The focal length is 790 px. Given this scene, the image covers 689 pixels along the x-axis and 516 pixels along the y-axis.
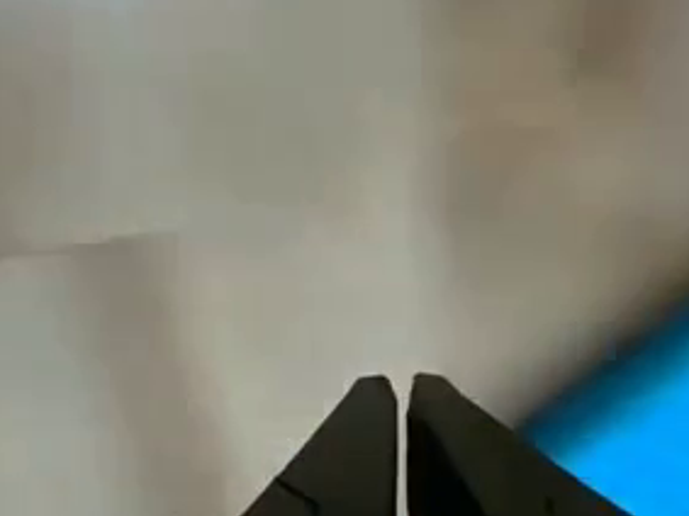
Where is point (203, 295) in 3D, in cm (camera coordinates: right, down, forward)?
(-2.5, 0.7, 14.0)

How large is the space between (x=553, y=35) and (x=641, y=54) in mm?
16

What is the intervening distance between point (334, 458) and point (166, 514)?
0.10 meters

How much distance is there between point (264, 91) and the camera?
12.7 cm

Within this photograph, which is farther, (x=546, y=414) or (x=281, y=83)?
(x=546, y=414)

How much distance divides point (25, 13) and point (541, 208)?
0.09m

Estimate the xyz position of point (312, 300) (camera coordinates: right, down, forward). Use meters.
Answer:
(-0.006, 0.008, 0.144)

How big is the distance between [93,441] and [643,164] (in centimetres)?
11.4

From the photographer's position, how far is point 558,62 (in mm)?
132

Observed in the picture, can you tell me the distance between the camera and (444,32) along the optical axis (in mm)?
127

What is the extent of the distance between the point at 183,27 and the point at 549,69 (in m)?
0.06

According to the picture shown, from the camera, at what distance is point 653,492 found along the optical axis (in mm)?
161

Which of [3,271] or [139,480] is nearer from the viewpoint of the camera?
[3,271]

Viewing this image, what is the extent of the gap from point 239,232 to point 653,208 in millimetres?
76

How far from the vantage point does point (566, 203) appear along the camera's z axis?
0.473 feet

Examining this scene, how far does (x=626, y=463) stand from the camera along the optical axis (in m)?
0.16

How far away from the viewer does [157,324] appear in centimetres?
14.2

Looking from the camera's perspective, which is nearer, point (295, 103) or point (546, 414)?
point (295, 103)

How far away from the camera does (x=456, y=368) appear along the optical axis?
15.6cm

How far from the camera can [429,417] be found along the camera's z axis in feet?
0.30

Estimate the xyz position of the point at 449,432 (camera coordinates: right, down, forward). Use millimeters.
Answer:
(11, 19, 86)
